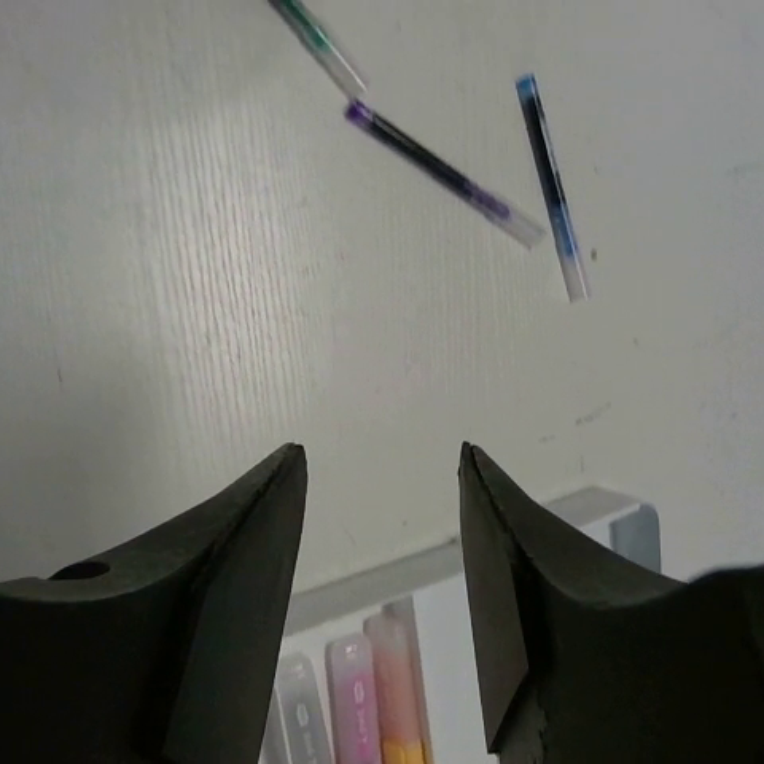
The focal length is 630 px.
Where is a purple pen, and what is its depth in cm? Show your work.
Position in the image: (500, 214)
Edge pixels: (349, 104), (538, 239)
Size in the image = sqrt((538 - 349)^2 + (239 - 104)^2) = 232 px
Real size: about 14.1 cm
Distance from the camera = focal length * real size / size in the image = 630 * 14.1 / 232 = 38.3 cm
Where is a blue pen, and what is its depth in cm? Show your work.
Position in the image: (575, 279)
Edge pixels: (523, 77), (580, 298)
Size in the image = sqrt((580 - 523)^2 + (298 - 77)^2) = 228 px
Real size: about 14.2 cm
Distance from the camera = focal length * real size / size in the image = 630 * 14.2 / 228 = 39.2 cm
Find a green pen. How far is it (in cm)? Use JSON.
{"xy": [314, 35], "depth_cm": 31.4}
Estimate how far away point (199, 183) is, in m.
0.299
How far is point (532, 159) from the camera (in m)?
0.388
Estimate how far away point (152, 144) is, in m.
0.288
